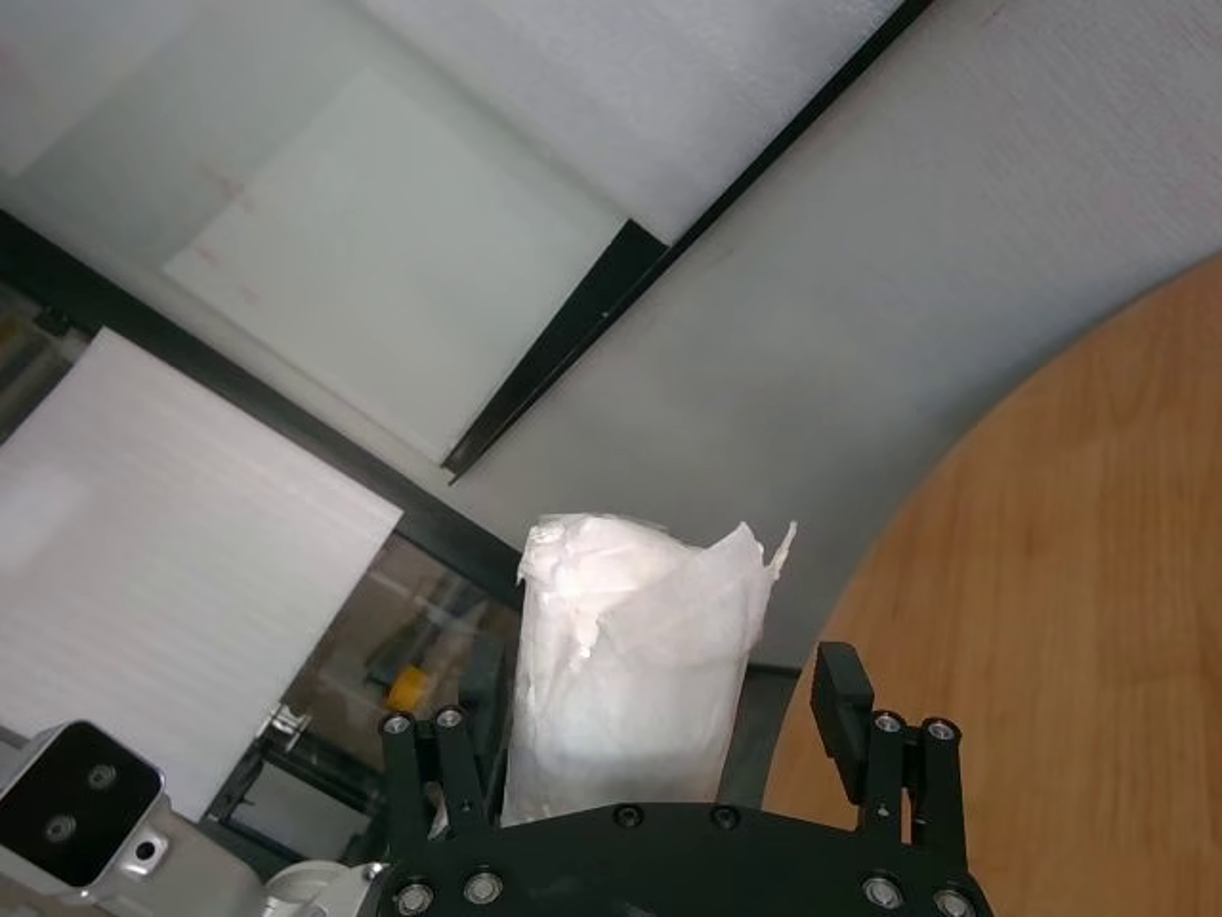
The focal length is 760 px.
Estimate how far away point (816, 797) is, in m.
0.480
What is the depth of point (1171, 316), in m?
0.459
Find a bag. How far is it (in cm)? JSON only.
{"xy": [631, 661], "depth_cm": 13.0}
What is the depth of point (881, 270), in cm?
61.4
